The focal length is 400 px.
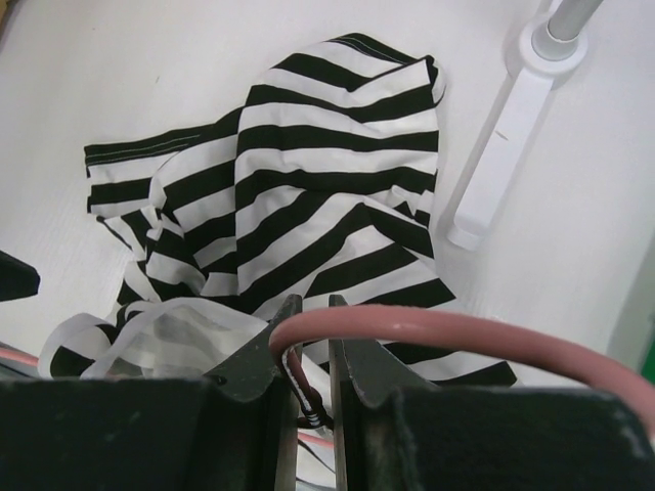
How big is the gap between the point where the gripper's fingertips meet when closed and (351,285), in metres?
0.14

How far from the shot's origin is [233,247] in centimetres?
32.8

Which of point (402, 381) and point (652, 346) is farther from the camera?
point (652, 346)

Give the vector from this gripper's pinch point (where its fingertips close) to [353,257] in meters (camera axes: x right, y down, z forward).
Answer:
(0.022, -0.014, 0.140)

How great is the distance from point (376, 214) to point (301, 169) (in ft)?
0.22

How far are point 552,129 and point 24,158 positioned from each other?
0.48 meters

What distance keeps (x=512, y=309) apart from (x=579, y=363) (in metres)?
0.29

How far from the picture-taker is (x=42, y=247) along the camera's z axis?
36.2 centimetres

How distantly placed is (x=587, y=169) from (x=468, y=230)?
4.87 inches

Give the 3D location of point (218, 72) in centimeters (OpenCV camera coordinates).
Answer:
(-10.2, -16.5, 37.1)

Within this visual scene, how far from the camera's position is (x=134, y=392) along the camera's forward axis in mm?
33

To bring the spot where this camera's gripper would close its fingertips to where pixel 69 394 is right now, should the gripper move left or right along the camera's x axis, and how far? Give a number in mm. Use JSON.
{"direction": "left", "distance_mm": 18}

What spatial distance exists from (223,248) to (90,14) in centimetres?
27.8

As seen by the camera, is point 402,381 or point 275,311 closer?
point 402,381

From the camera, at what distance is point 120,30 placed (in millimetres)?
384

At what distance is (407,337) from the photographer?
65 millimetres

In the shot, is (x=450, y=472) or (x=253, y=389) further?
(x=253, y=389)

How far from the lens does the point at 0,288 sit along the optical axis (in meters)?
0.15

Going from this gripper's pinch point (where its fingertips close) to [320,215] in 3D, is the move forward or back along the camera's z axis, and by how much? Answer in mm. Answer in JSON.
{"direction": "forward", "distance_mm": 170}

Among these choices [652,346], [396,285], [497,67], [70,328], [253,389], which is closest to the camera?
[253,389]

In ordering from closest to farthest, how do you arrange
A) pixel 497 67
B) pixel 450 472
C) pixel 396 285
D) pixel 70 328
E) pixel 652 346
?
pixel 450 472 → pixel 70 328 → pixel 396 285 → pixel 652 346 → pixel 497 67

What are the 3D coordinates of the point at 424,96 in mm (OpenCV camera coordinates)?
(80, -127, 332)

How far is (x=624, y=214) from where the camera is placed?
1.089ft

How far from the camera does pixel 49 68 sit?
1.260ft

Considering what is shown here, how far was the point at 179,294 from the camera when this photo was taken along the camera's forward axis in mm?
305

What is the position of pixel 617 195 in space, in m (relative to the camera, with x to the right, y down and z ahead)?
(0.245, -0.045, 0.334)

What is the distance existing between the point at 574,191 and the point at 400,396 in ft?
1.21
